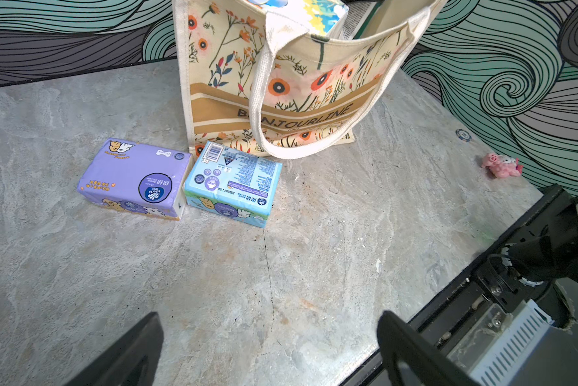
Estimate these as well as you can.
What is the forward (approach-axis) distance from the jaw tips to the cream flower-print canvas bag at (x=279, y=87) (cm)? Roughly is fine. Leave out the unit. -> 26
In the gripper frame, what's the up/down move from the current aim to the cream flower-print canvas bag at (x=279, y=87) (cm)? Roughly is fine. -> up: 7
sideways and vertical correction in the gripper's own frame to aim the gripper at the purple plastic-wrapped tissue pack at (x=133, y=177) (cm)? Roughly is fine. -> left: 20 and down: 5
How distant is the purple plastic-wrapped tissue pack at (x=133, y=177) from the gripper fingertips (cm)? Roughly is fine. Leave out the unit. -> 32
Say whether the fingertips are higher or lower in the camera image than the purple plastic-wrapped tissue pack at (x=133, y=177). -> lower
